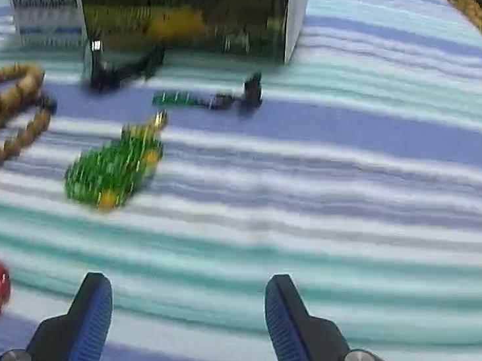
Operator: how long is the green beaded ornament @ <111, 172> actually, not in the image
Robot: Approximately 6.3 centimetres.
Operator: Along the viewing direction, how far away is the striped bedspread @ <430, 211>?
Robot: 20.0 centimetres, roughly.
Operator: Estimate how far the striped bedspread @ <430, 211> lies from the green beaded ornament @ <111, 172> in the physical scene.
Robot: Looks like 18.3 centimetres.
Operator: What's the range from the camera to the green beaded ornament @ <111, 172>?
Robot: 22.3 centimetres.
